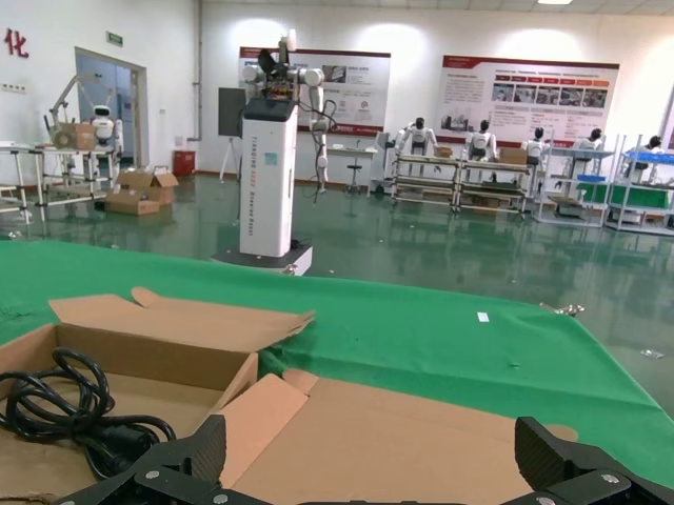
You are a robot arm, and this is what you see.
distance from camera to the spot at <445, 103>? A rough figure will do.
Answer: 636 cm.
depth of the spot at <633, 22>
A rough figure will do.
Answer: 579 cm.
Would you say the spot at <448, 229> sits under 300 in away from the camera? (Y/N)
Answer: Y.
